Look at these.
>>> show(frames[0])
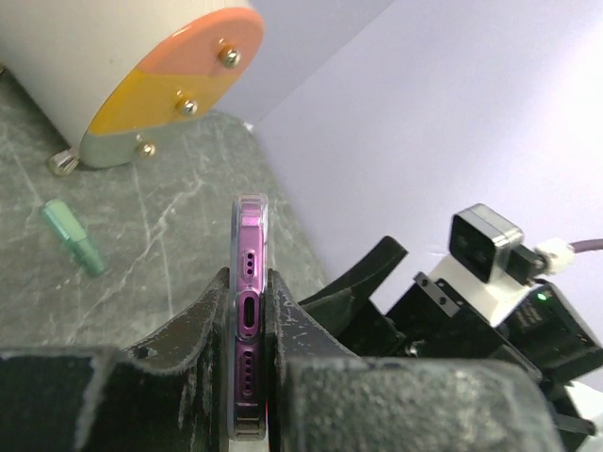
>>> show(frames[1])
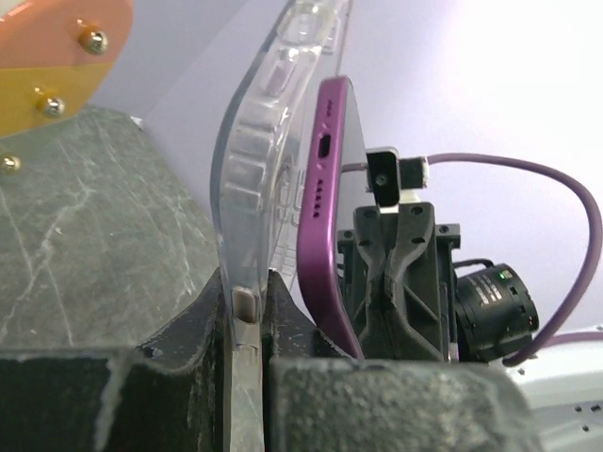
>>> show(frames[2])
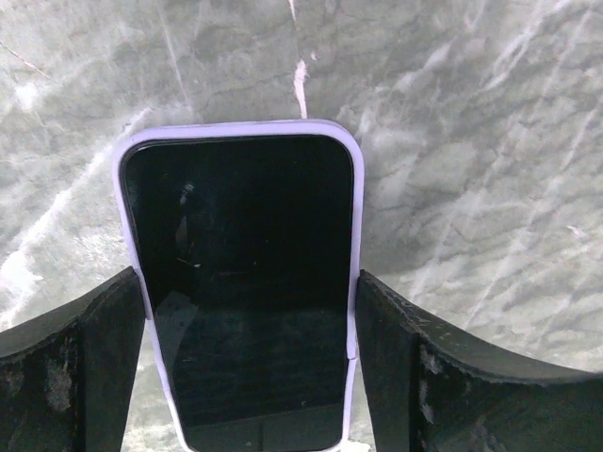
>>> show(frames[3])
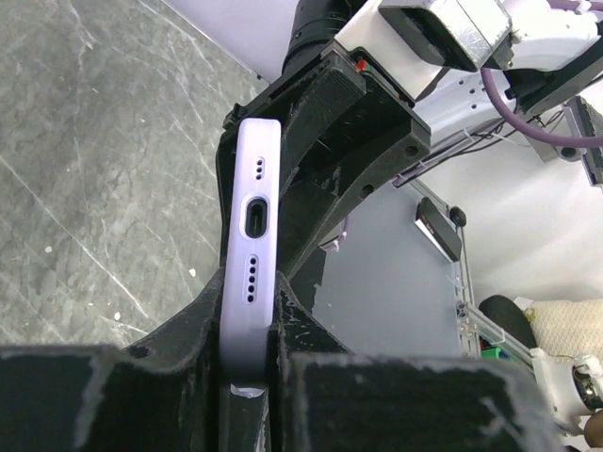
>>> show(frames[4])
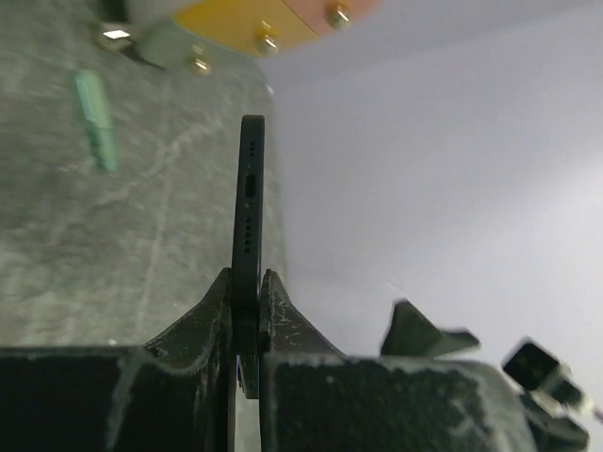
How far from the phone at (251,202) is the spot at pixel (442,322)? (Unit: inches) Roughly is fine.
28 in.
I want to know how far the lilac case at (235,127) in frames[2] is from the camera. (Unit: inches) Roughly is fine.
5 in.
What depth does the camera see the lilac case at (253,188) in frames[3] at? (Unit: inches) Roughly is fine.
4 in.
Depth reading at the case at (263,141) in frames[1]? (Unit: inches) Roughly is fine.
4 in.
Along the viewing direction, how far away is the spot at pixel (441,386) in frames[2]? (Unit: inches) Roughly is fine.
3 in.
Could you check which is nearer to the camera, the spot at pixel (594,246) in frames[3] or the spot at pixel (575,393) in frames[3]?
The spot at pixel (575,393) in frames[3].
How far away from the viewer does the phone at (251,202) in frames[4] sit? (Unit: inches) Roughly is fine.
4 in.
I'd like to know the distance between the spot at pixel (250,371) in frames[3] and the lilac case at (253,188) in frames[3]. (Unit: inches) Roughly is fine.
2 in.
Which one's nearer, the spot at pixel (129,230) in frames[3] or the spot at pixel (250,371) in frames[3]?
The spot at pixel (250,371) in frames[3].
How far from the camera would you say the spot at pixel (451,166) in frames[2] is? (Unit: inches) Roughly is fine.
6 in.
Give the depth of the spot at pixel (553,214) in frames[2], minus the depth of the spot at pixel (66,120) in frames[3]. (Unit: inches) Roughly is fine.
-12 in.
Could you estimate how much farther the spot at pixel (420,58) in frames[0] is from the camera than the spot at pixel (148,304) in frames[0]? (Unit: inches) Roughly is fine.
14 in.
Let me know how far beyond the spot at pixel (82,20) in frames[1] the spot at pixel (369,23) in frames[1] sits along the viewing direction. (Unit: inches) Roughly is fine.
16 in.
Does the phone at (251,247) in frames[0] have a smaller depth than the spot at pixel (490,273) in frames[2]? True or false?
True.
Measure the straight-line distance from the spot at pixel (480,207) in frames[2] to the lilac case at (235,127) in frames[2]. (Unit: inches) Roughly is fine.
4 in.
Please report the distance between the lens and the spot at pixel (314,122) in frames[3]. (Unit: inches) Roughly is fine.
8 in.
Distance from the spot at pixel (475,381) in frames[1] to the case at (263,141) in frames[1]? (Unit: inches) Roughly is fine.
3 in.
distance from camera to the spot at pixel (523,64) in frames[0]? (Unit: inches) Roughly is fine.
28 in.
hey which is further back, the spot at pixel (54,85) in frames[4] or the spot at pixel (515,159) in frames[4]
The spot at pixel (515,159) in frames[4].
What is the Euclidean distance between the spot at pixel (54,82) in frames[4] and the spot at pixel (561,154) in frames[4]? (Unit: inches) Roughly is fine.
31 in.
